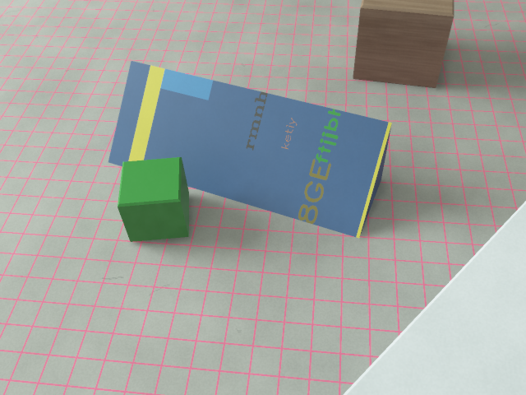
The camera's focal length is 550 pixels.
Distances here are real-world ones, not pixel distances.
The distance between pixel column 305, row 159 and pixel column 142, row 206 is 77 mm.
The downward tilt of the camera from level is 49°.
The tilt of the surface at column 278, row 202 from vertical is 45°.
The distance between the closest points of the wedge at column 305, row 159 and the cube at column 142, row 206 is 4 mm.
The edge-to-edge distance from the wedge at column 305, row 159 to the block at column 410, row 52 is 72 mm.
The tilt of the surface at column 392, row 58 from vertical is 0°.
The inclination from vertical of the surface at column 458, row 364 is 90°.
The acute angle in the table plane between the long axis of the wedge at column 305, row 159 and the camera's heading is 65°.
